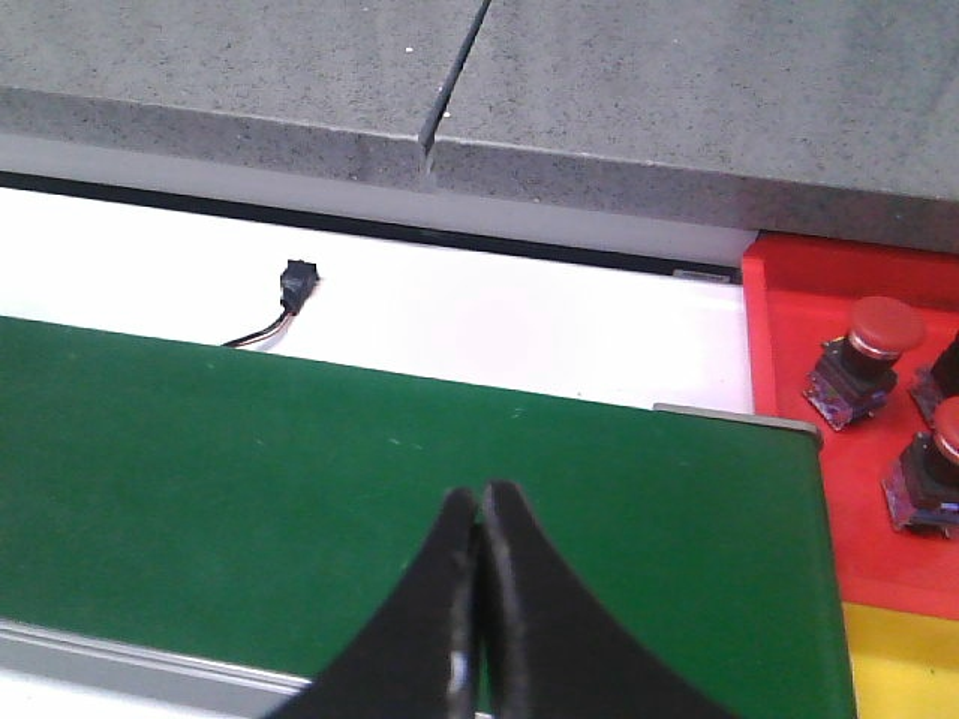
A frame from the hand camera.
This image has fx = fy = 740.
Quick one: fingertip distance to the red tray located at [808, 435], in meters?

About 0.277m straight-line.

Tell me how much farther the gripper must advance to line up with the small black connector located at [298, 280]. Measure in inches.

Around 14.9in to go.

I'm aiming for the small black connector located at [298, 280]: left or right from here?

Left, judging by the image.

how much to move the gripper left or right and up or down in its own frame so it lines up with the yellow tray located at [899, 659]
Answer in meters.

Shift 0.191m to the right and 0.186m down.

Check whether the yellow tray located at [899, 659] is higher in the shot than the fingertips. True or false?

False.

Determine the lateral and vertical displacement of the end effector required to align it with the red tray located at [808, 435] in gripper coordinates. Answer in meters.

Shift 0.151m to the right and 0.091m down.

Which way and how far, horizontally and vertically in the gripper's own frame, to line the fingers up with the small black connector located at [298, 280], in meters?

Move 0.124m to the left and 0.064m down.

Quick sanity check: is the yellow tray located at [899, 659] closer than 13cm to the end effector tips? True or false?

False

